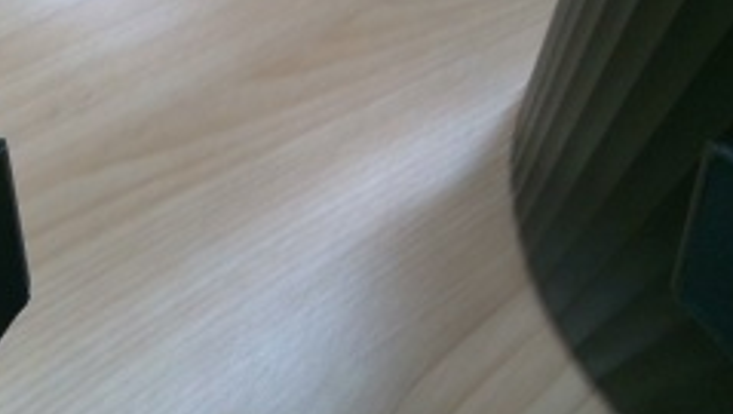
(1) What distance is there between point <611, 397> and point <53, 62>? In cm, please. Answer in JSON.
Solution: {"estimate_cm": 19.6}
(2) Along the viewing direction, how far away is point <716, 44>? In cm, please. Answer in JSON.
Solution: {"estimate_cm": 10.2}
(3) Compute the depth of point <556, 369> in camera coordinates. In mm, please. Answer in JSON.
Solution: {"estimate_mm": 179}
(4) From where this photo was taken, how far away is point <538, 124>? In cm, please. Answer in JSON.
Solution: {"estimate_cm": 17.7}
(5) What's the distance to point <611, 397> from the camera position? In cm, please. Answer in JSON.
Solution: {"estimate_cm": 17.3}
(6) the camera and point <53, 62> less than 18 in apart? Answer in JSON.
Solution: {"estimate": true}
